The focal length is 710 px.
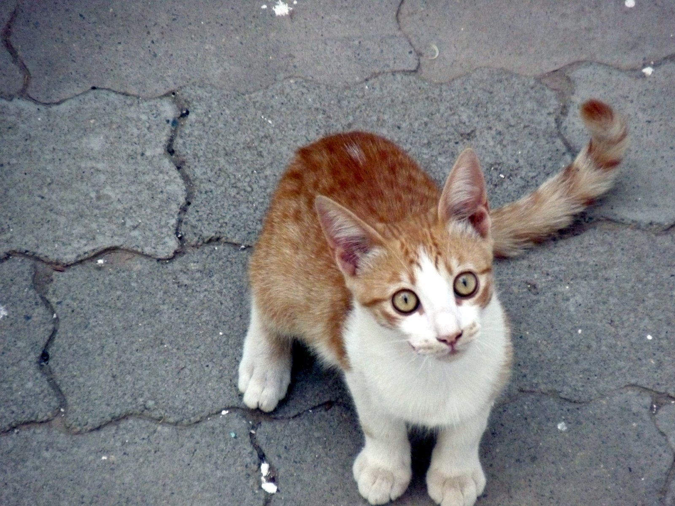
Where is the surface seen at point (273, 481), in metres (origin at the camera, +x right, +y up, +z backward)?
(-0.20, -0.73, -2.25)

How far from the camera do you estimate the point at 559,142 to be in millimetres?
2939

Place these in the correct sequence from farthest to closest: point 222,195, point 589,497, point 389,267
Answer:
point 222,195, point 589,497, point 389,267

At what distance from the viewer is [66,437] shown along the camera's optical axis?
91.7 inches

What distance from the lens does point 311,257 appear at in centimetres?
218

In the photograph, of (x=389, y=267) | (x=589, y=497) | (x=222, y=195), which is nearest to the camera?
(x=389, y=267)

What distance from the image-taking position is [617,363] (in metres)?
2.43

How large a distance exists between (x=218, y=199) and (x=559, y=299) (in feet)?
4.48

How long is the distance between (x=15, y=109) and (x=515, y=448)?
241 cm

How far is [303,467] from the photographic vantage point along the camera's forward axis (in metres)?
2.27

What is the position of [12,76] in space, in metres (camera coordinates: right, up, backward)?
(-1.42, 0.77, -3.09)

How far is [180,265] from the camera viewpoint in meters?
2.68

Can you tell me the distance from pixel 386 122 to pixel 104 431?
5.46 ft

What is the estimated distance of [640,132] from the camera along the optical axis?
2.96 m

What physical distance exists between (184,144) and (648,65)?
207cm

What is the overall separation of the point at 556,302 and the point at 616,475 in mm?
634

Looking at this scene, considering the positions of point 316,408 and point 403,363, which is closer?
point 403,363

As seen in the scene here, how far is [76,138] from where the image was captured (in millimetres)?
2955

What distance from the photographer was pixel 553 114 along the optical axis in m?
3.02

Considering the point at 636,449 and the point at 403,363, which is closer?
the point at 403,363

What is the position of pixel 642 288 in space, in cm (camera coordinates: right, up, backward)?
(111, -13, -259)

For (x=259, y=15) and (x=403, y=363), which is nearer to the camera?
(x=403, y=363)

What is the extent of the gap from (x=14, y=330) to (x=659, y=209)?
2443mm
